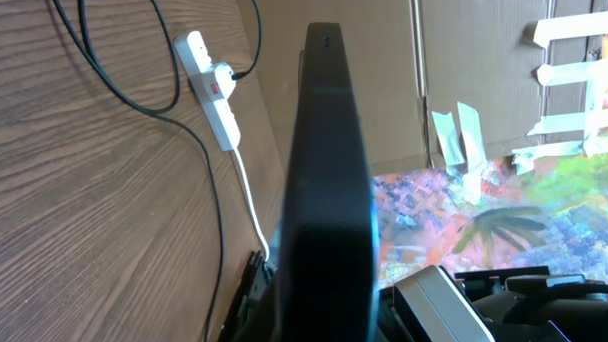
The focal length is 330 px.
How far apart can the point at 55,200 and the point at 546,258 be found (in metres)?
1.283

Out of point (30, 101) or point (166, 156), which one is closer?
point (30, 101)

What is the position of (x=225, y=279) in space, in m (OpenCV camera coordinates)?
(-0.129, 0.178, 0.531)

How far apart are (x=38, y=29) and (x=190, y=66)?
242 millimetres

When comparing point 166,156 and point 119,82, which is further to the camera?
point 166,156

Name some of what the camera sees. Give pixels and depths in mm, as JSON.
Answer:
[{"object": "taped cardboard wall", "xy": [458, 60], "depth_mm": 840}, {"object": "socket", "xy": [210, 86], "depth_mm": 514}, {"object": "phone", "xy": [327, 191], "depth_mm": 58}]

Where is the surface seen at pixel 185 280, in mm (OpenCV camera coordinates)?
(-155, 143, 421)

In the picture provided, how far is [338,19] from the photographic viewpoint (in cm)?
84.1

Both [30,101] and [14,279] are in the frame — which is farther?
[30,101]

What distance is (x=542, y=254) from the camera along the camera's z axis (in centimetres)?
104.2

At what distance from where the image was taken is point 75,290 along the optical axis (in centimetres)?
26.7

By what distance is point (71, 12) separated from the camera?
30.9cm

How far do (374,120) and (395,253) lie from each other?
488 mm

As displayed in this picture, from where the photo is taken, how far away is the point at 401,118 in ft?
3.007

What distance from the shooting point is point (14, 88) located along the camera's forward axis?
9.63 inches

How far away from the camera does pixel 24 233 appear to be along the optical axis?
0.768ft

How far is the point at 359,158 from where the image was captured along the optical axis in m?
0.064

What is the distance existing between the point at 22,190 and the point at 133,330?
17.3cm
